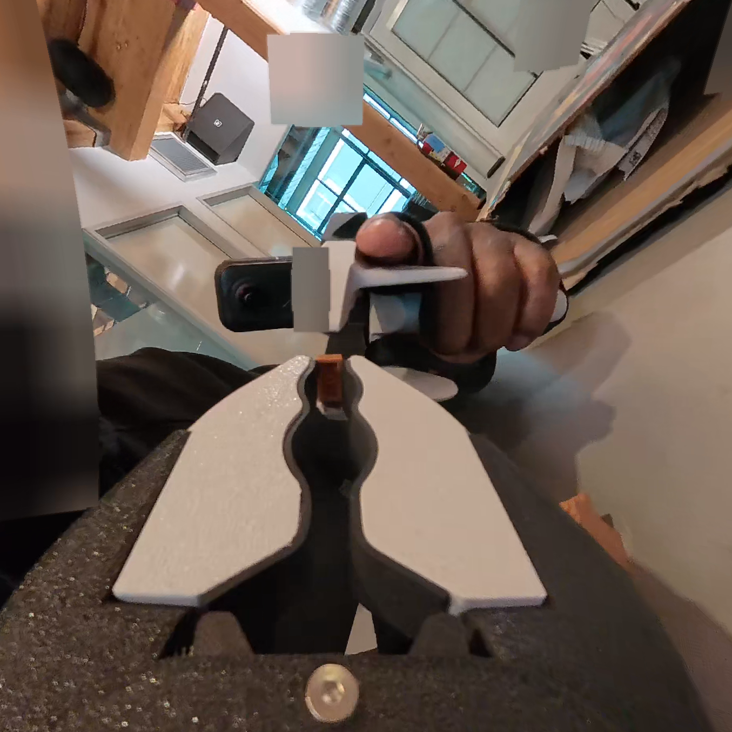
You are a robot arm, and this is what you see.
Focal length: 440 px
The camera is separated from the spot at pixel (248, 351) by 2844 millimeters.
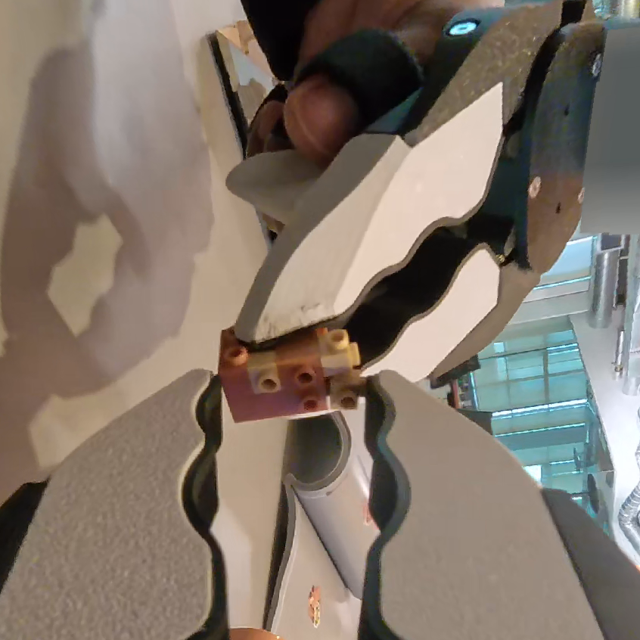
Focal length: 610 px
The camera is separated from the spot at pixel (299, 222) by 142 millimeters.
